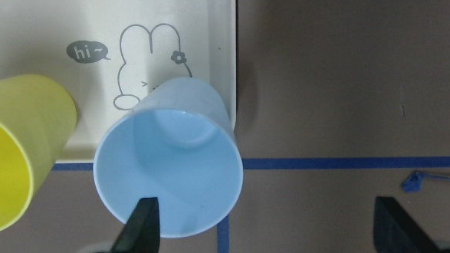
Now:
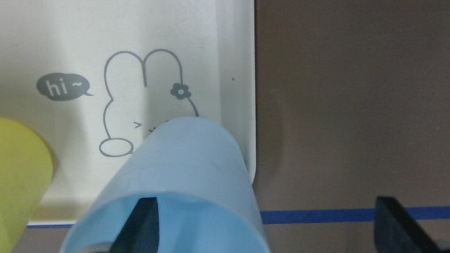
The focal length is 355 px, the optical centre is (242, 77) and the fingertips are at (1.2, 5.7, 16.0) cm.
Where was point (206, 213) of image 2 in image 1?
[195, 153]
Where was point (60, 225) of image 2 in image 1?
[81, 164]
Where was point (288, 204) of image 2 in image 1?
[262, 153]
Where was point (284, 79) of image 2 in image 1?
[258, 50]
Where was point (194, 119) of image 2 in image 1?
[188, 79]
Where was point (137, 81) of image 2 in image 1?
[145, 49]
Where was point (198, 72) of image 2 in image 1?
[193, 42]
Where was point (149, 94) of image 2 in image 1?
[154, 59]
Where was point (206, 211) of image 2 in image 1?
[195, 152]
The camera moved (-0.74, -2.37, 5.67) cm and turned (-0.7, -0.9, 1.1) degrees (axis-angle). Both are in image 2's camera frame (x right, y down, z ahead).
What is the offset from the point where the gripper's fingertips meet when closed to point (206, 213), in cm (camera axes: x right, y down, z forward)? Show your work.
Same point in image 1: (195, 153)
Lens distortion: small
Corrected for the turn = (195, 153) rotated by (0.7, 0.9, -1.1) degrees = (202, 149)
Shift in y = 149 - 213 = -64 px
Pixels from centre = 149 - 77 = 72 px
Depth = (focal length * move down - pixels from centre * move ahead) / shift = (355 * (-2.37) - 72 * 5.67) / (-64) = (-841.35 - 408.24) / (-64) = -1249.59 / (-64) = 19.5 cm
Right of the camera = (x - centre x) * depth / focal length = (206 - 242) * 19.5 / 355 = -2.0 cm
Down from the camera = (y - centre y) * depth / focal length = (213 - 77) * 19.5 / 355 = 7.5 cm
Offset = (right, down, depth) - fingertips = (-2.0, 7.5, 19.5) - (1.2, 5.7, 16.0) = (-3.2, 1.8, 3.5) cm
Between the fingers? no
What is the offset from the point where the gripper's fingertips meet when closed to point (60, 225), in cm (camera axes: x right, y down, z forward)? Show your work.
Same point in image 1: (81, 164)
Lens distortion: small
Corrected for the turn = (81, 164) rotated by (0.7, 0.9, -1.1) degrees = (90, 162)
Shift in y = 162 - 225 = -63 px
Pixels from centre = 162 - 77 = 85 px
Depth = (focal length * move down - pixels from centre * move ahead) / shift = (355 * (-2.37) - 85 * 5.67) / (-63) = (-841.35 - 481.95) / (-63) = -1323.3 / (-63) = 21.0 cm
Right of the camera = (x - centre x) * depth / focal length = (60 - 242) * 21.0 / 355 = -10.8 cm
Down from the camera = (y - centre y) * depth / focal length = (225 - 77) * 21.0 / 355 = 8.8 cm
Offset = (right, down, depth) - fingertips = (-10.8, 8.8, 21.0) - (1.2, 5.7, 16.0) = (-12.0, 3.1, 5.0) cm
Between the fingers? no
